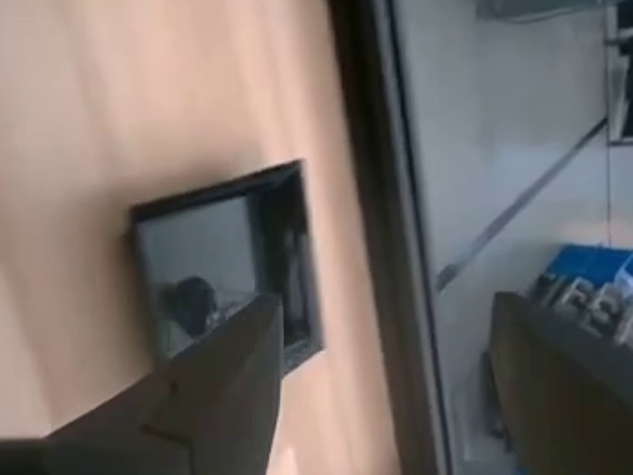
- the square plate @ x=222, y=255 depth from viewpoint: 0.17 m
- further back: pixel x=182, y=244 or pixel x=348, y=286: pixel x=348, y=286
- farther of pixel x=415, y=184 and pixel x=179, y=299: pixel x=415, y=184
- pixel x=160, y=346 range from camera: 0.15 m
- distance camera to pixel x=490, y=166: 2.53 m
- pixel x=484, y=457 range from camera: 2.64 m
